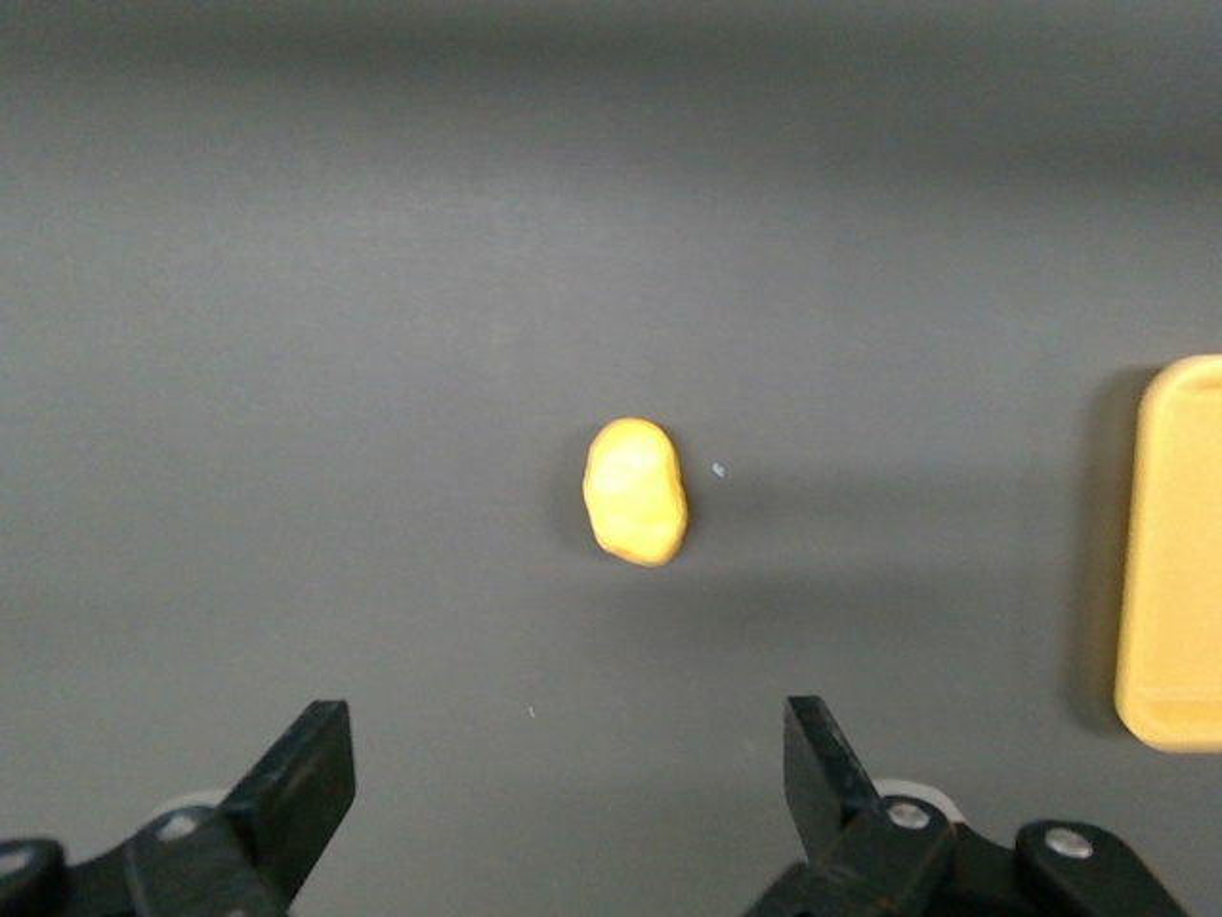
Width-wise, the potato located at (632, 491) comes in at 62 mm.
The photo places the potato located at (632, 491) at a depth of 455 mm.
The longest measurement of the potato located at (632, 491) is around 95 mm.
